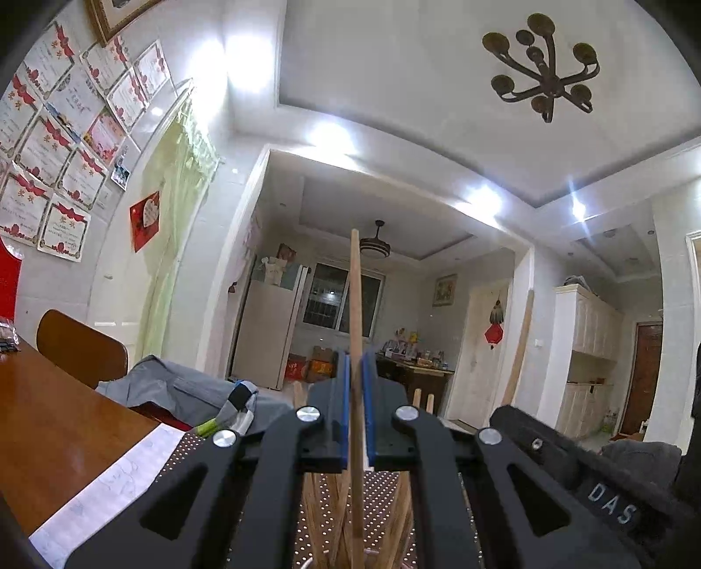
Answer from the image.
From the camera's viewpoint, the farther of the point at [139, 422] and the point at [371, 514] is the point at [139, 422].
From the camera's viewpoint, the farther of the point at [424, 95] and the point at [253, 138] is the point at [253, 138].
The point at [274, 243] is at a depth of 13.5 feet.
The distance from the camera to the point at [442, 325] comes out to 13.4 feet.
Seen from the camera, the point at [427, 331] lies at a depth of 14.5 feet.
